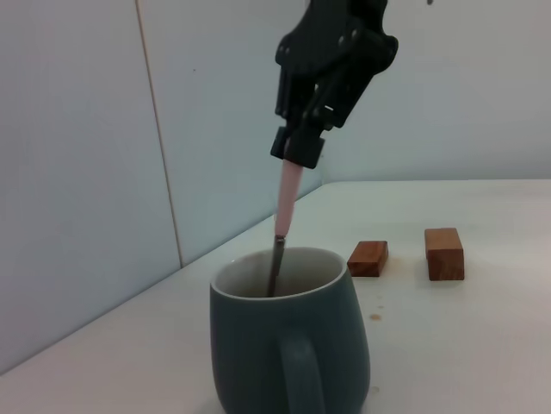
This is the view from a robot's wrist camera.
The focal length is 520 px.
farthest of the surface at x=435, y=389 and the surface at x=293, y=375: the surface at x=435, y=389
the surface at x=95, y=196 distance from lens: 47.8 centimeters
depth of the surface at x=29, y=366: 41.5 centimeters
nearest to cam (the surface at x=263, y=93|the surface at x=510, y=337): the surface at x=510, y=337
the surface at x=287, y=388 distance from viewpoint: 23.7 centimeters
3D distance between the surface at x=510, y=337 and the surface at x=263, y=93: 47.3 centimeters
